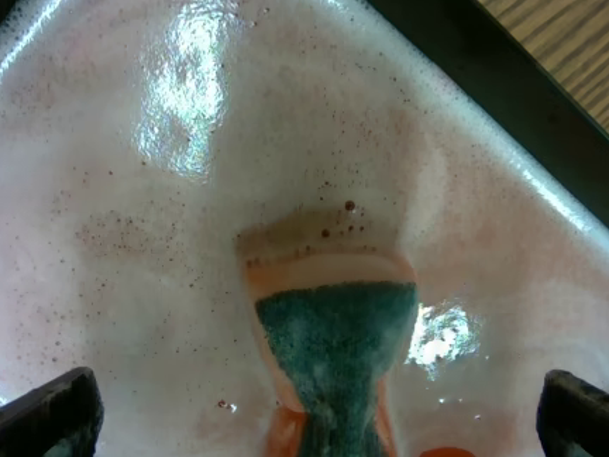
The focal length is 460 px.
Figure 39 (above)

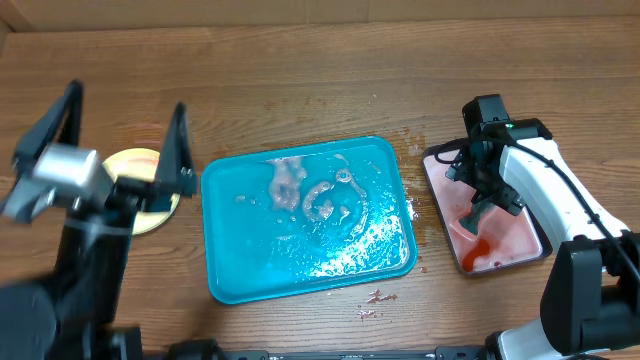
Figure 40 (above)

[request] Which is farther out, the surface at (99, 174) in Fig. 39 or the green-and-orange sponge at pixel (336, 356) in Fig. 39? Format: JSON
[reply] {"result": "surface at (99, 174) in Fig. 39"}
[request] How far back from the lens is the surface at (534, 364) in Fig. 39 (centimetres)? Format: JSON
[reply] {"result_cm": 16.9}
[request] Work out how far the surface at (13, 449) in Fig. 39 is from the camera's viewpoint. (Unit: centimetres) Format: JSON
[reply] {"result_cm": 7.1}
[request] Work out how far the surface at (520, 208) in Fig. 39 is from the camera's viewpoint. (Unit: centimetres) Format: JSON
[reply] {"result_cm": 15.8}
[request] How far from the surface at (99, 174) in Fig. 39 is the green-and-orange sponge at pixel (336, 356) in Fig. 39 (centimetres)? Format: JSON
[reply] {"result_cm": 8.9}
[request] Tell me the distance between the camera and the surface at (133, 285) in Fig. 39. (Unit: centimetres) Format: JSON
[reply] {"result_cm": 14.9}
